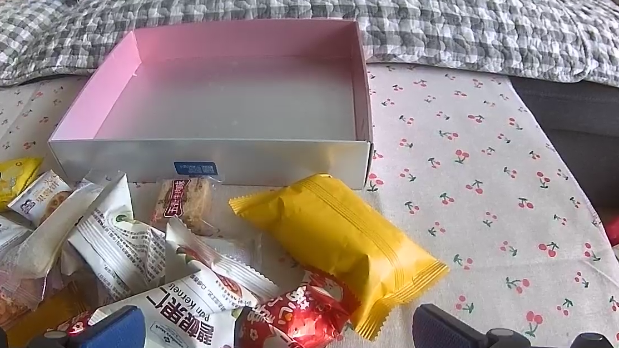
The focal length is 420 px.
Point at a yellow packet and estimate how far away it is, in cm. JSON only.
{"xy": [326, 227], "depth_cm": 22.9}
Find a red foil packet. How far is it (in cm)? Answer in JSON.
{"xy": [292, 327], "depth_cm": 20.1}
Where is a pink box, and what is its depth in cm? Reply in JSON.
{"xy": [237, 101], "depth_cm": 38.0}
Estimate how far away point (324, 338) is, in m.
0.209
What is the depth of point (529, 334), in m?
0.212
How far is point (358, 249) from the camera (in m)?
0.219
